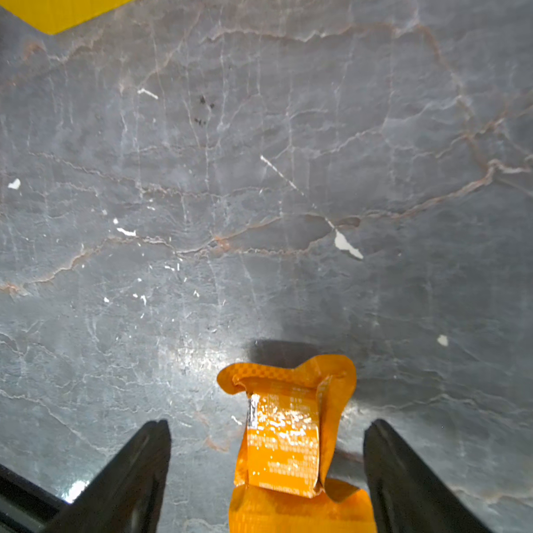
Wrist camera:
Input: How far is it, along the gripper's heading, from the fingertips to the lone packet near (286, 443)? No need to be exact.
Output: 2 cm
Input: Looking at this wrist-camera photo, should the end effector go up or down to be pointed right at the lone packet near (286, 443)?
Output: down
